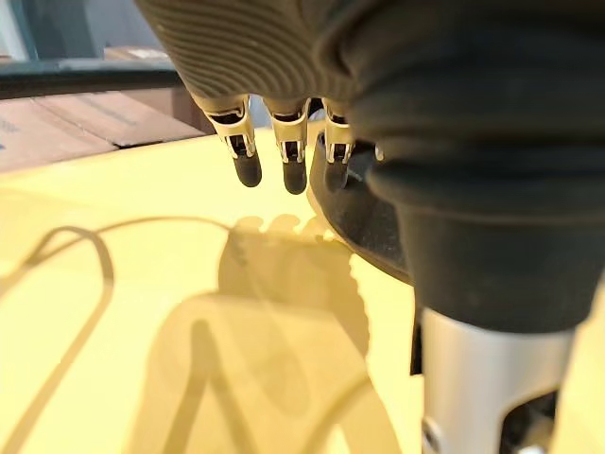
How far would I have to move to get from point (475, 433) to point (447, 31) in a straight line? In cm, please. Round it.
approx. 9 centimetres

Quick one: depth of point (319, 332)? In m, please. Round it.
approx. 0.13 metres

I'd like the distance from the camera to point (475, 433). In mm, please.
approx. 68 millimetres

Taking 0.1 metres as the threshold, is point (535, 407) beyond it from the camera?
no

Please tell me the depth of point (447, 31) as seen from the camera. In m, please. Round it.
approx. 0.05 metres

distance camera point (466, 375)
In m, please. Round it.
approx. 0.07 metres

